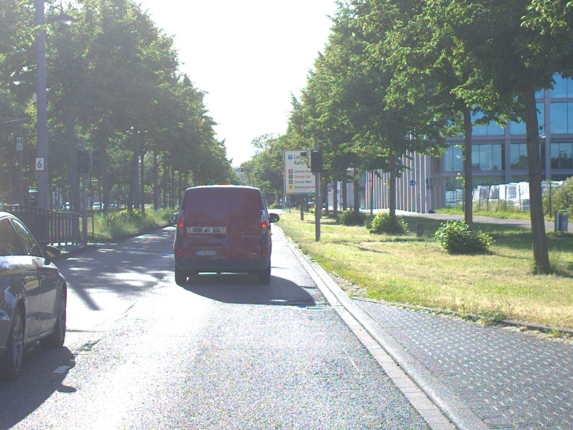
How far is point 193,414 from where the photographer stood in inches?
385

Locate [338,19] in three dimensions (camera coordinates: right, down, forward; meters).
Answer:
(2.22, -8.31, 58.68)

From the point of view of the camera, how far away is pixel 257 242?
23.8 meters

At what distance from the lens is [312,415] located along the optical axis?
9.92 metres

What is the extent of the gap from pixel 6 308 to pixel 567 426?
420 cm

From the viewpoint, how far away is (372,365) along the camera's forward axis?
13044mm

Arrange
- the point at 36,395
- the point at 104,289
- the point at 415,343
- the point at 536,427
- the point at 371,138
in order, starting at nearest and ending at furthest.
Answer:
1. the point at 536,427
2. the point at 36,395
3. the point at 415,343
4. the point at 104,289
5. the point at 371,138

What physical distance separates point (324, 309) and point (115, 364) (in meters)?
8.05

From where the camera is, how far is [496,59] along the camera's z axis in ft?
93.2

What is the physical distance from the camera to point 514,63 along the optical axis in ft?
94.5

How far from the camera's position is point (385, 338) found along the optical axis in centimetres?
1532

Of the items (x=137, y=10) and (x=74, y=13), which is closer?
(x=74, y=13)

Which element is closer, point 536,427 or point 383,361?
point 536,427

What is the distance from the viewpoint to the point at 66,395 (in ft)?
35.6

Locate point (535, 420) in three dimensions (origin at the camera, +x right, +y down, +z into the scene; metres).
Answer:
(1.67, 1.37, 9.18)

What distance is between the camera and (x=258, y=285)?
990 inches

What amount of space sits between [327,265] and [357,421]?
22257 millimetres

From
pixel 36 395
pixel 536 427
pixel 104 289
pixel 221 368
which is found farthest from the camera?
pixel 104 289

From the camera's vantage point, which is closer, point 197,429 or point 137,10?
point 197,429

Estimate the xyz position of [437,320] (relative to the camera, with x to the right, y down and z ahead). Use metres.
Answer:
(1.91, 1.33, 17.37)

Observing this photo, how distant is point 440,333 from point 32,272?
219 inches

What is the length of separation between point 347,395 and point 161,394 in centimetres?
149

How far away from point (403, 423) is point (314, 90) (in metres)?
70.0
